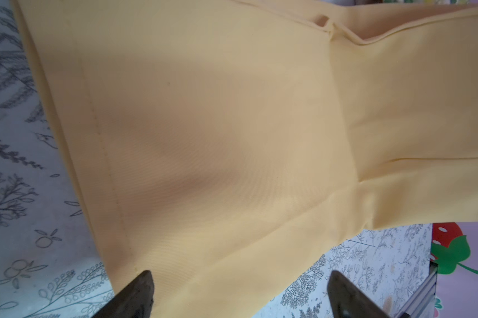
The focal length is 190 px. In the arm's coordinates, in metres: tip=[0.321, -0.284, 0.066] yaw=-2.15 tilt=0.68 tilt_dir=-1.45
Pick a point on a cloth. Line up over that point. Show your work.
Cloth: pixel (230, 149)
Going straight down, the gripper lands at: (207, 248)
Gap right in the image ≈ 0.017 m
Gap up in the image ≈ 0.066 m
Image right, in the arm's axes = (cos(yaw), sin(yaw)) = (cos(-2.15), sin(-2.15)) = (-0.547, -0.837)
Image up, in the arm's axes = (-sin(yaw), cos(yaw)) = (0.837, -0.547)
Move = gap right · image right + gap up · image up = 0.017 · (-0.547, -0.837) + 0.066 · (0.837, -0.547) = (0.046, -0.050) m
New position = tip + move = (0.321, -0.284) + (0.046, -0.050) = (0.367, -0.334) m
Length of the move = √(0.046² + (-0.050)²) = 0.068 m
Lined up before moving (within 0.02 m)? 0.068 ≥ 0.02, so no
